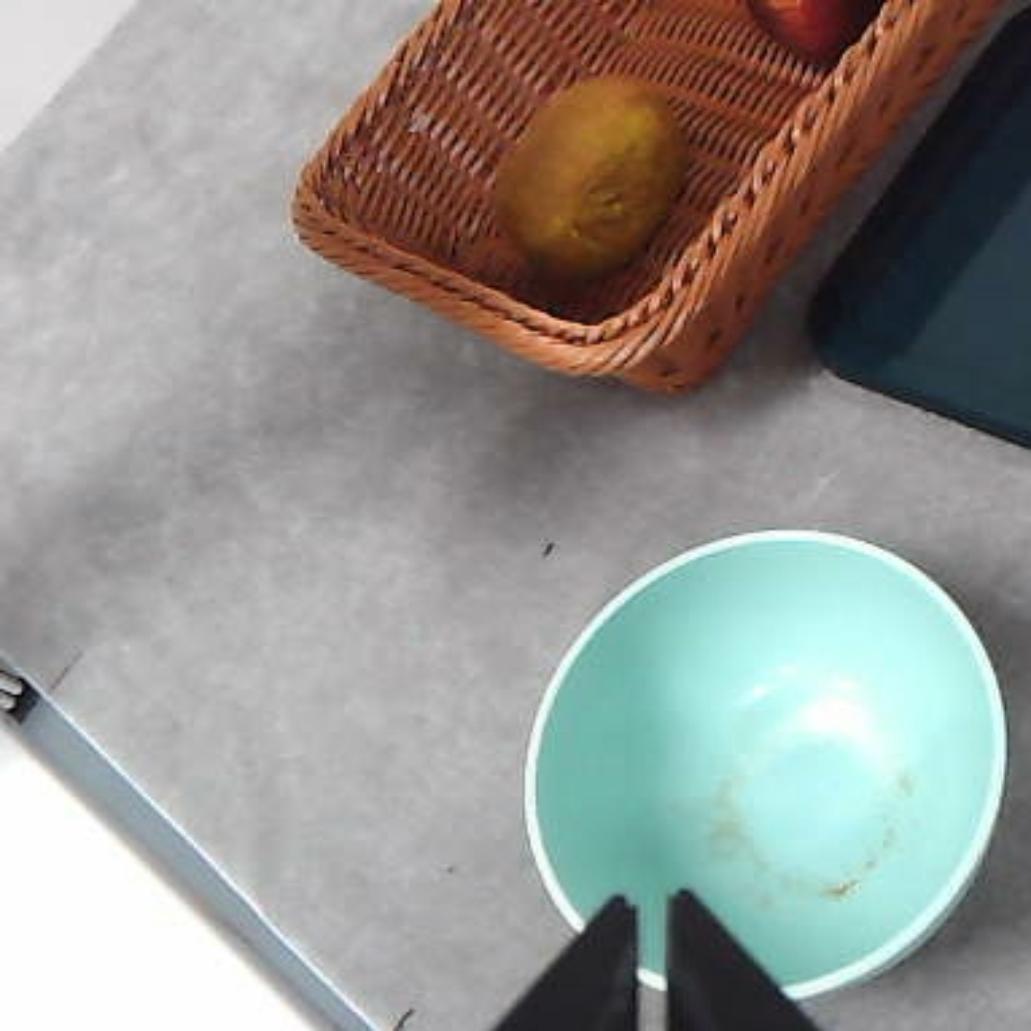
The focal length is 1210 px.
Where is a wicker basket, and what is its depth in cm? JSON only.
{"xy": [703, 267], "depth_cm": 35.5}
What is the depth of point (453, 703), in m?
0.401
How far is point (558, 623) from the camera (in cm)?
39.8
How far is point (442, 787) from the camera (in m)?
0.388
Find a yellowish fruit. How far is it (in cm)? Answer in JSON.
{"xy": [593, 168], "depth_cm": 41.0}
